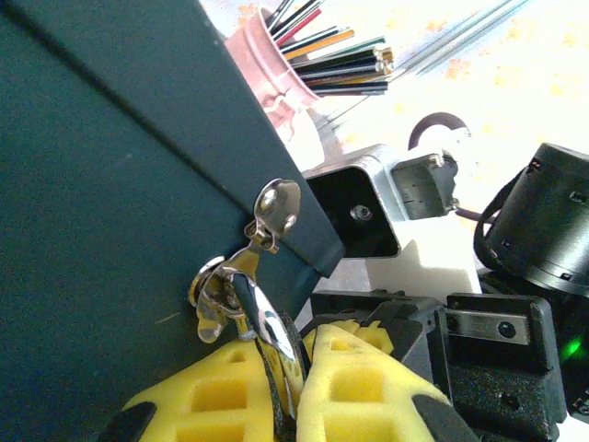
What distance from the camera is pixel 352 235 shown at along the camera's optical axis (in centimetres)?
15.6

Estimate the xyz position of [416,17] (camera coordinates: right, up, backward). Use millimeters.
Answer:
(239, 386, -679)

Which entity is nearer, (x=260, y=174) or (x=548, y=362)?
(x=260, y=174)

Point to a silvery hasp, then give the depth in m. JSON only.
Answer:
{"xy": [276, 208], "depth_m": 0.096}

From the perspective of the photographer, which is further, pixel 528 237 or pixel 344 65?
pixel 344 65

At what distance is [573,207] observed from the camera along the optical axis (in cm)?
15.8

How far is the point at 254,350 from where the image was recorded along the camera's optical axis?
0.271ft

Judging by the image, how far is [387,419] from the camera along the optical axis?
0.190 ft

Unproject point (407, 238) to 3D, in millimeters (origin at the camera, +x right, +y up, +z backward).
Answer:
(46, -7, -142)

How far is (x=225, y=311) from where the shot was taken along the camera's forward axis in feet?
0.29

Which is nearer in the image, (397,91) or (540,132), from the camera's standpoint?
(540,132)

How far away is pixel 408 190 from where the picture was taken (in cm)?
13.7

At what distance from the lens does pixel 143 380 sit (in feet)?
0.27

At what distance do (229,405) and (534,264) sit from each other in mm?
165

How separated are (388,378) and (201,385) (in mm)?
37

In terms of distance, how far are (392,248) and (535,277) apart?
0.08 metres

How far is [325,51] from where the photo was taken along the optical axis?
0.37m

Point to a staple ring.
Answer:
(211, 287)
